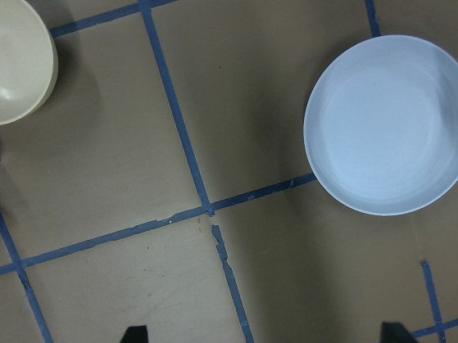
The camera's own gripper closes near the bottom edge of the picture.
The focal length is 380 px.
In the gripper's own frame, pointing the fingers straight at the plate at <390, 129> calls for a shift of 17.5 centimeters right and 10.6 centimeters up.
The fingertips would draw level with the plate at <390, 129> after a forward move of 30.0 centimeters.
